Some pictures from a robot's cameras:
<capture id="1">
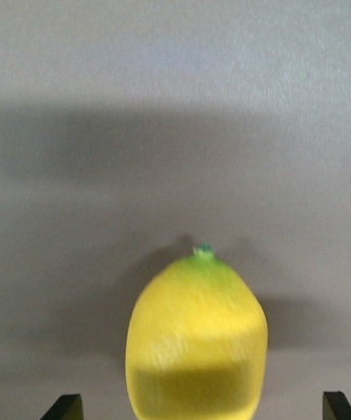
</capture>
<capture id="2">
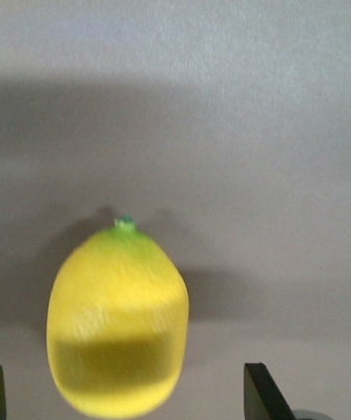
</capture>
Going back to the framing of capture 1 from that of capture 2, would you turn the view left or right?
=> left
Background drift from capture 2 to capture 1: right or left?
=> right
